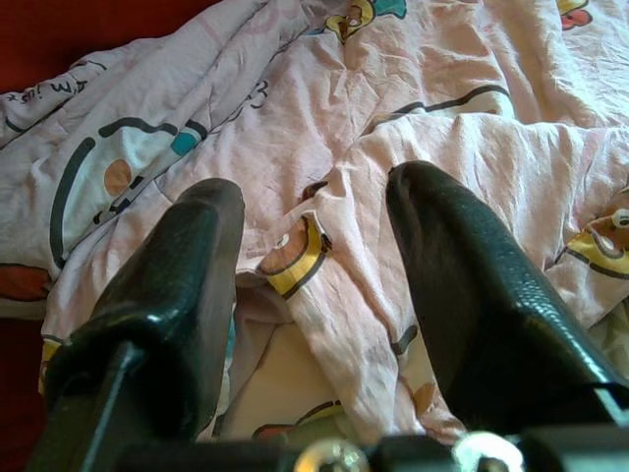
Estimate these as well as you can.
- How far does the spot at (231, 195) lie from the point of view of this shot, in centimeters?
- 8.7 cm
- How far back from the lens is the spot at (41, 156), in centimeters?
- 37.1 cm
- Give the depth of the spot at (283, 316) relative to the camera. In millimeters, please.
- 274 mm
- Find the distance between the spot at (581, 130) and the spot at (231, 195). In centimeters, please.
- 30.0 cm
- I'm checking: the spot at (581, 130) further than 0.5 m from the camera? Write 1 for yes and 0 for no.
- 0
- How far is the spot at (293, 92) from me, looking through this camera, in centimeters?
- 43.6 cm
